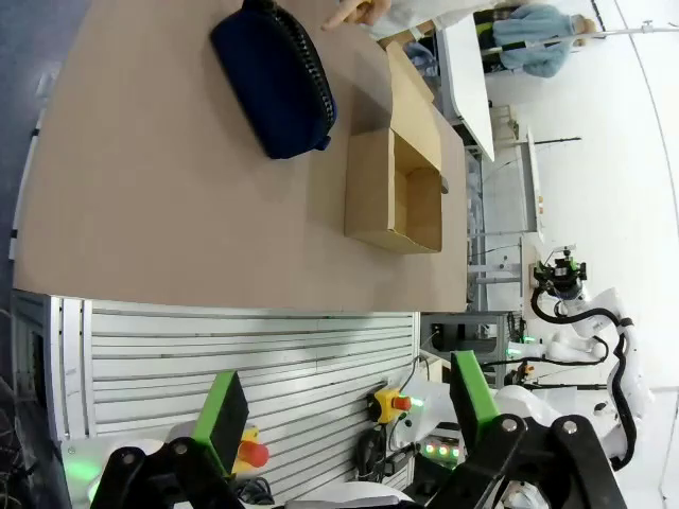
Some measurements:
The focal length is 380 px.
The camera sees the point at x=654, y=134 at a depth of 106 inches.
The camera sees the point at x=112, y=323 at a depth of 14 inches.
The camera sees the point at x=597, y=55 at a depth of 114 inches.
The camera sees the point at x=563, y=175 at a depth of 123 inches.
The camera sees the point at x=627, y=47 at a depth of 107 inches.
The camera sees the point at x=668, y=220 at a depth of 105 inches.
